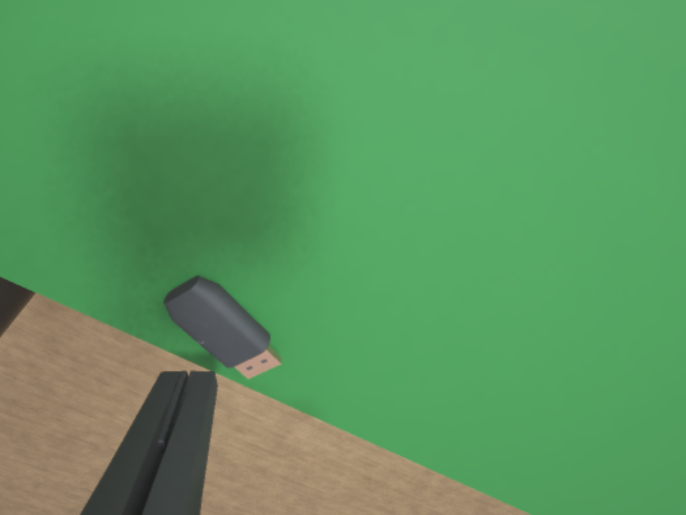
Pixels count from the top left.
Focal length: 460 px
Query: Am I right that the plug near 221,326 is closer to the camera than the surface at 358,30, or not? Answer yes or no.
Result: no
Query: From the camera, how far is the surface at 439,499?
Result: about 2058 millimetres
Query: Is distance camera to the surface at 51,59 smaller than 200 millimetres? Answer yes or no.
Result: yes
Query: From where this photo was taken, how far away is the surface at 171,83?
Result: about 107 millimetres
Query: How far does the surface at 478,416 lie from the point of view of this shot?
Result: about 180 millimetres
